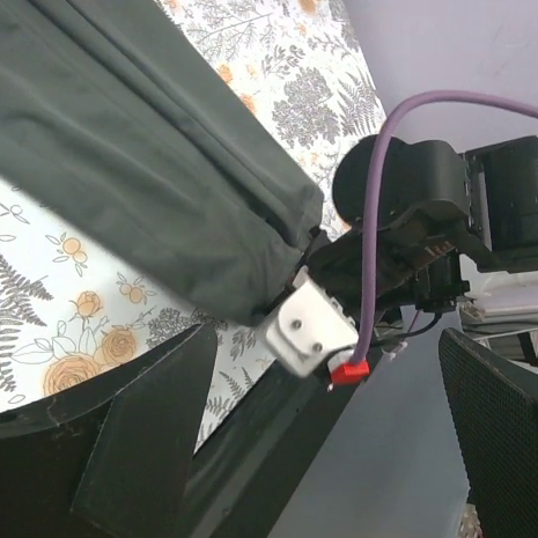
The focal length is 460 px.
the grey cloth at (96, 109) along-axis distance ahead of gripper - 249 millimeters
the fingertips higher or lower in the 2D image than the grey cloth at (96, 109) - Lower
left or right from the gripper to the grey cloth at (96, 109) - Left
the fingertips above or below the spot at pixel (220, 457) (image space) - Above
